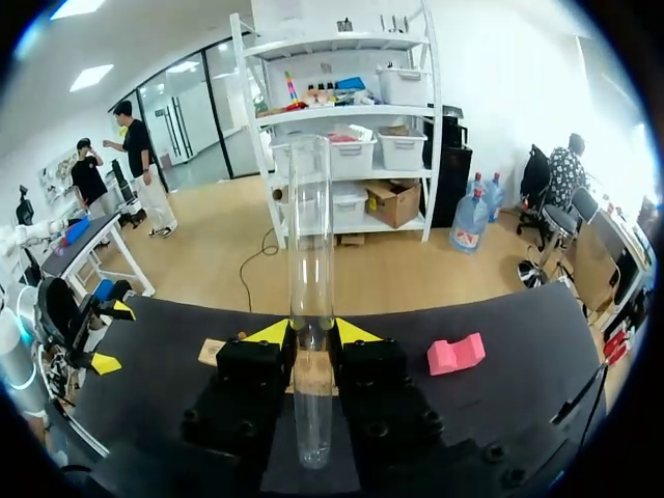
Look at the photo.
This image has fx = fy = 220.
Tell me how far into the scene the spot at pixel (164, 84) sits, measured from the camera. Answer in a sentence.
The spot at pixel (164, 84) sits 2.340 metres from the camera.
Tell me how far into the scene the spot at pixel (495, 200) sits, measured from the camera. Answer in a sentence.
The spot at pixel (495, 200) sits 1.472 metres from the camera.
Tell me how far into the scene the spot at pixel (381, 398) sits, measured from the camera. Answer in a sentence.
The spot at pixel (381, 398) sits 0.062 metres from the camera.
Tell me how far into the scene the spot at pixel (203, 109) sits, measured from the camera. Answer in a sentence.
The spot at pixel (203, 109) sits 2.670 metres from the camera.
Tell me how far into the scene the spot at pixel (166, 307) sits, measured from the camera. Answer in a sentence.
The spot at pixel (166, 307) sits 0.390 metres from the camera.
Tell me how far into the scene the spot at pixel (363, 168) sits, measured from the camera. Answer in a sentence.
The spot at pixel (363, 168) sits 1.212 metres from the camera.
